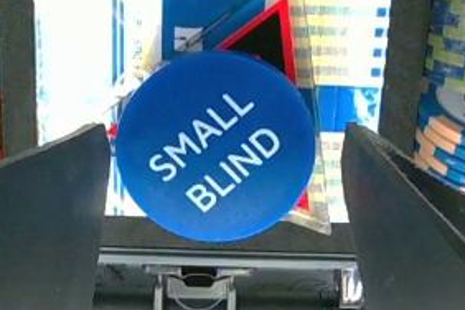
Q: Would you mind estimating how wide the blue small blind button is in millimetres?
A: roughly 48 mm
